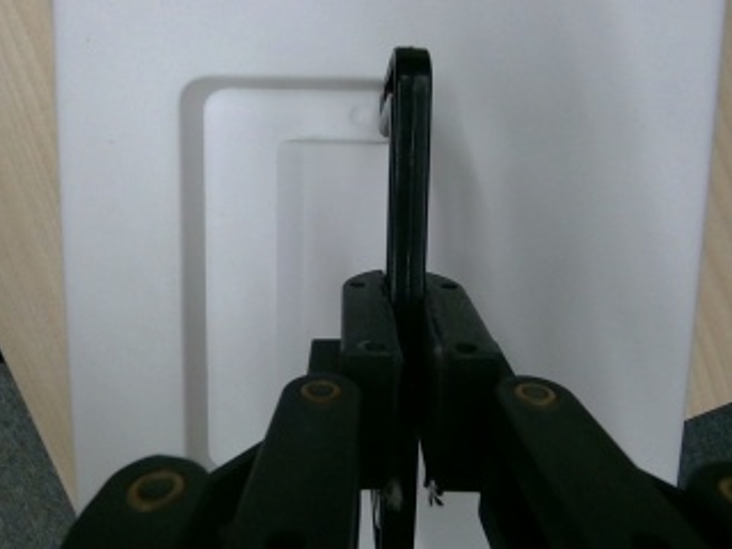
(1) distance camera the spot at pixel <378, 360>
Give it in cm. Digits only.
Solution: 7.7
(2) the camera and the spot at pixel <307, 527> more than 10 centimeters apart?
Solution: no
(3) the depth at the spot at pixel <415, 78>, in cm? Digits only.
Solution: 8.7
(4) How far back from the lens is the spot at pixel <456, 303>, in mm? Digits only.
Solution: 96
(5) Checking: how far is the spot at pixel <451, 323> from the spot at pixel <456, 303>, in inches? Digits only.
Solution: 0.4
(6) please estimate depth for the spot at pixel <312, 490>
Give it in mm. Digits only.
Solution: 54
